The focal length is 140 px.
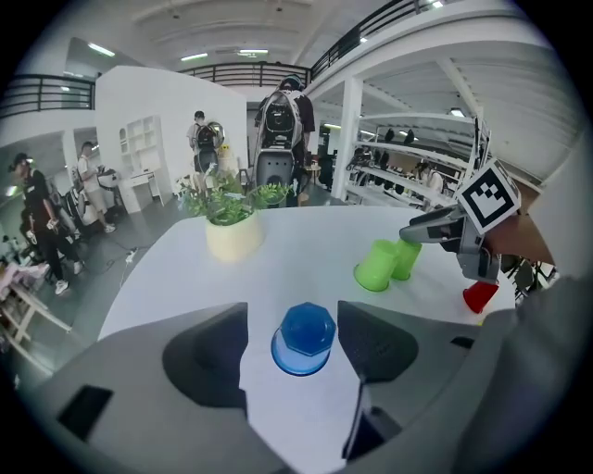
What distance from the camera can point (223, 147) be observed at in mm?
2461

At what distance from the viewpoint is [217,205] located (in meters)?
0.220

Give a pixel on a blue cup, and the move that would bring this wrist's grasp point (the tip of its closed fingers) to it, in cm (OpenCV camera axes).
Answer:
(303,338), offset (-0.2, 1.3, -3.4)

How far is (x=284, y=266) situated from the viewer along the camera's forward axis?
0.888ft

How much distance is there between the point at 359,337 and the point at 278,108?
1301 mm

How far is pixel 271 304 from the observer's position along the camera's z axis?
0.196 meters

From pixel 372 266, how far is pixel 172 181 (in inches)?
150.20

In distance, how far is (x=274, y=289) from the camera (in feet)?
0.728

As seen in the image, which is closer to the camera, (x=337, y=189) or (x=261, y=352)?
(x=261, y=352)

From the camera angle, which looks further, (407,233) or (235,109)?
(235,109)

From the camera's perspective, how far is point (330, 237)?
360 mm

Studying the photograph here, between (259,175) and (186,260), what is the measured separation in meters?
1.045

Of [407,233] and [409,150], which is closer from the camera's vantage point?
[407,233]

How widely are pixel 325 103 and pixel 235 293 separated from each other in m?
5.295

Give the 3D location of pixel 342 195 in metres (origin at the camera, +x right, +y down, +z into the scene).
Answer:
(1.044, -0.795, 2.859)

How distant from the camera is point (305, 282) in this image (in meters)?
0.238

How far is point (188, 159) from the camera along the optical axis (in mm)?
2414

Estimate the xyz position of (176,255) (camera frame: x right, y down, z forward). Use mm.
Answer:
(-263, 50, 263)
